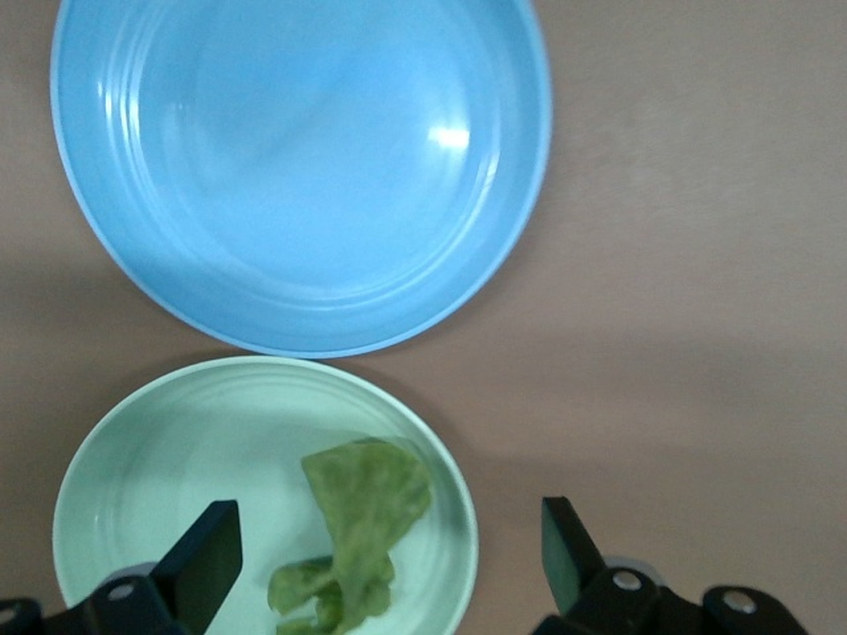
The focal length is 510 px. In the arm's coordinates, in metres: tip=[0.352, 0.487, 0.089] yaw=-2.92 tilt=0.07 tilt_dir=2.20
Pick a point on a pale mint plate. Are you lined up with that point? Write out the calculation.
Pale mint plate: at (160, 451)
Going straight down, the gripper lands at: (396, 421)
Gap right in the image ≈ -0.112 m
Gap up in the image ≈ -0.014 m
Image right, in the arm's axes = (cos(yaw), sin(yaw)) = (cos(-2.92), sin(-2.92)) = (-0.976, -0.220)
Image up, in the arm's axes = (-sin(yaw), cos(yaw)) = (0.220, -0.976)
Move = gap right * image right + gap up * image up = -0.112 * (-0.976, -0.220) + (-0.014) * (0.220, -0.976) = (0.106, 0.038) m
Target = tip + move = (0.352, 0.487) + (0.106, 0.038) = (0.458, 0.525) m
Distance to move = sqrt(0.106^2 + 0.038^2) = 0.113 m
Lined up (within 0.02 m)? 0.113 >= 0.02, so no
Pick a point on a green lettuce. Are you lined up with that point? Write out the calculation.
Green lettuce: at (359, 531)
Going straight down, the gripper lands at: (396, 421)
Gap right in the image ≈ -0.019 m
Gap up in the image ≈ -0.054 m
Image right, in the arm's axes = (cos(yaw), sin(yaw)) = (cos(-2.92), sin(-2.92)) = (-0.976, -0.220)
Image up, in the arm's axes = (-sin(yaw), cos(yaw)) = (0.220, -0.976)
Move = gap right * image right + gap up * image up = -0.019 * (-0.976, -0.220) + (-0.054) * (0.220, -0.976) = (0.007, 0.057) m
Target = tip + move = (0.352, 0.487) + (0.007, 0.057) = (0.359, 0.544) m
Distance to move = sqrt(0.007^2 + 0.057^2) = 0.057 m
Lined up (within 0.02 m)? 0.057 >= 0.02, so no
